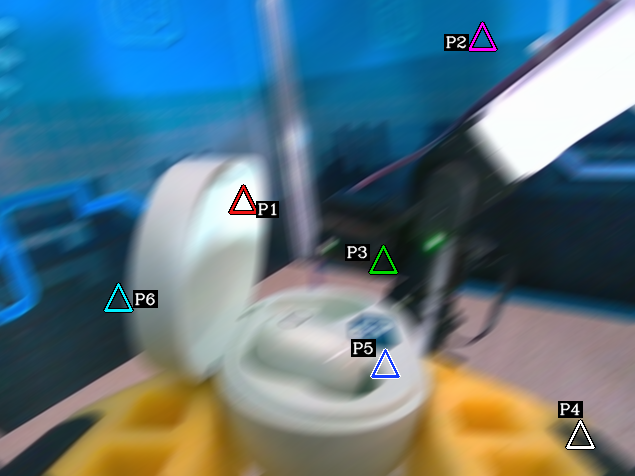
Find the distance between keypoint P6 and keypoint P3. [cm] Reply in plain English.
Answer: In the real scene, keypoint P6 and keypoint P3 are separated by 47.1 centimeters, point to point.
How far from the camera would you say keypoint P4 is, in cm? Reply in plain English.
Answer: Keypoint P4 has a depth from the camera of 5.7 centimeters.
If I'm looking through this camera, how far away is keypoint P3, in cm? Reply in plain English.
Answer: From the lens, keypoint P3 is about 32.5 centimeters away.
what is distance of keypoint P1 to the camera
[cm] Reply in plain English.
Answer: From where the picture was taken, keypoint P1 is about 9.5 centimeters away.
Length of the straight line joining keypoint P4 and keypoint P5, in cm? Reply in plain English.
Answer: Keypoint P4 and keypoint P5 sit about 3.0 centimeters from each other.
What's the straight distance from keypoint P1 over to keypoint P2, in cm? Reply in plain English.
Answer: The vector from keypoint P1 to keypoint P2 has a length of 63.9 centimeters.
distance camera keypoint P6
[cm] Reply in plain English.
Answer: In this image, the depth of keypoint P6 is roughly 60.7 centimeters.
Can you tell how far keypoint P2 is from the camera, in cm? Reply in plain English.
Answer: The distance between the camera and keypoint P2 comes out to 58.8 centimeters.
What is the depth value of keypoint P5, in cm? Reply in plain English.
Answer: Keypoint P5 has a depth from the camera of 6.8 centimeters.
